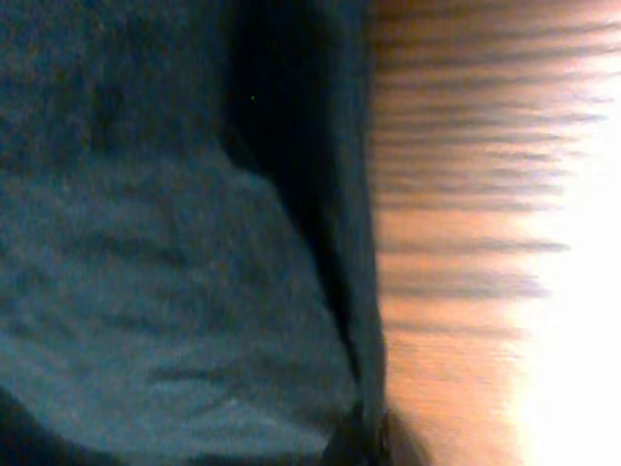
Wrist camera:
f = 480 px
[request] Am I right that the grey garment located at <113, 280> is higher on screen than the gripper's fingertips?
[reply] Yes
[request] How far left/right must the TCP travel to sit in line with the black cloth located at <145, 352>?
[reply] Left: 5 cm
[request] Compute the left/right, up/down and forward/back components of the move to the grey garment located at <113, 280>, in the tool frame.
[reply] Left: 5 cm; up: 3 cm; forward: 2 cm
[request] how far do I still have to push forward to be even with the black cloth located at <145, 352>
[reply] About 2 cm
